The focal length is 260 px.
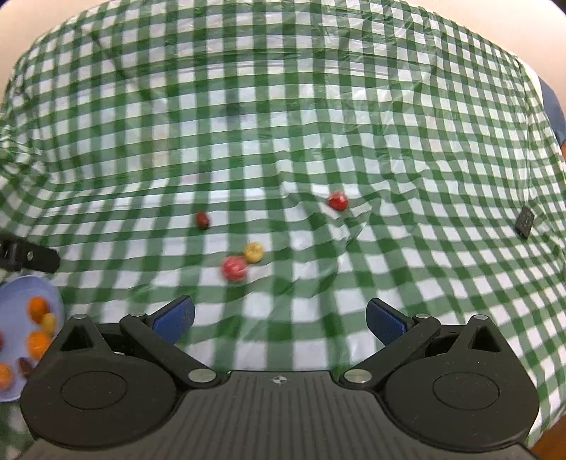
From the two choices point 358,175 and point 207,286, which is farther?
point 358,175

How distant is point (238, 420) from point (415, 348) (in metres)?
0.054

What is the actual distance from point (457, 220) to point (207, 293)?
1.502ft

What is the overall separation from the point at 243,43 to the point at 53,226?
1.721ft

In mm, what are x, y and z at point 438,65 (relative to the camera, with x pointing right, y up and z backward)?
(402, 435, -478)

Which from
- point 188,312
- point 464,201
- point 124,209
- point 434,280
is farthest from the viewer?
point 464,201

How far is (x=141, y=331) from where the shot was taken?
0.248ft

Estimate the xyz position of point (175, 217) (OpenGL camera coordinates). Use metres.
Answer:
(-0.169, 0.032, -0.405)

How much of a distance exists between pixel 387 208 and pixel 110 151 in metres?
0.566

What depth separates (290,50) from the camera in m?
0.452

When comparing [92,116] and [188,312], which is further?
[92,116]

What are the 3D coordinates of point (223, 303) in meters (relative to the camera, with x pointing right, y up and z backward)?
(-0.065, -0.077, -0.293)

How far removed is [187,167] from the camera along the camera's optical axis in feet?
1.614

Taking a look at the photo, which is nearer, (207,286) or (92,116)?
(207,286)

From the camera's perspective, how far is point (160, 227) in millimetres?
388

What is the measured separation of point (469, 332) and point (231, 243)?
32.8 centimetres

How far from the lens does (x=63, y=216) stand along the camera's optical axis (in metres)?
0.390

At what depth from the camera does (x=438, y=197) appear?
45.6 cm

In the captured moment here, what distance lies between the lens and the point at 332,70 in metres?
0.479

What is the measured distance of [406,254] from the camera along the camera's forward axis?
0.351m

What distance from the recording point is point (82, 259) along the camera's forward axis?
0.326 metres

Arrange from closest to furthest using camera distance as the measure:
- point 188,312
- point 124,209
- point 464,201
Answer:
point 188,312
point 124,209
point 464,201

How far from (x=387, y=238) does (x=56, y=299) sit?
1.550 feet
